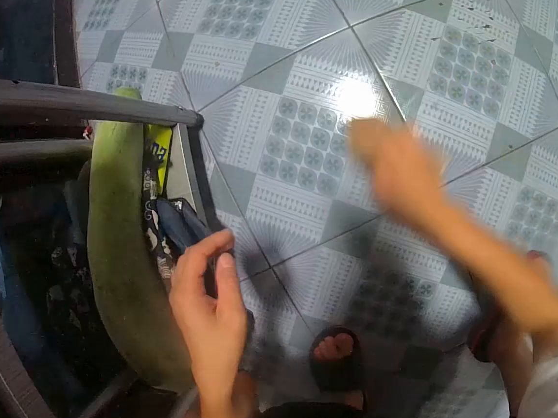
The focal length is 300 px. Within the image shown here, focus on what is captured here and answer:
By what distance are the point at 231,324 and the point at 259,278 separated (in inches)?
11.67

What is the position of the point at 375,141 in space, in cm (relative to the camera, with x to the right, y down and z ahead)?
(11.2, -8.1, 33.7)

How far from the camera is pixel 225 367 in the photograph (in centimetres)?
24.0

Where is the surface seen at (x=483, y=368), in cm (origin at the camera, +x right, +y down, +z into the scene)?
(40.2, 34.2, 44.7)

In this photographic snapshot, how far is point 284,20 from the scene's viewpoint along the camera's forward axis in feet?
1.480

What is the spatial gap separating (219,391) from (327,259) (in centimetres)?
30.2

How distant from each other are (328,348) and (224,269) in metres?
0.334

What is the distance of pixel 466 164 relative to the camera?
1.330 feet

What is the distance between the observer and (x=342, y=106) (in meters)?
0.449

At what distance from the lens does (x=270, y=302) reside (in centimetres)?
54.1

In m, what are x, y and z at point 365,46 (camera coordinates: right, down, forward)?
(0.127, -0.268, 0.423)

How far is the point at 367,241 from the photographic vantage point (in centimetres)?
47.5

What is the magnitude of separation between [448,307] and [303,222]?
30.4 cm

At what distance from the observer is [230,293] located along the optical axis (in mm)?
255

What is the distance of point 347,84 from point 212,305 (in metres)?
0.380

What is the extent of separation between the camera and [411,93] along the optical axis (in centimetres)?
41.6

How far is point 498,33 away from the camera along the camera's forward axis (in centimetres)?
35.0

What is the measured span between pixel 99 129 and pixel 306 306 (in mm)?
452
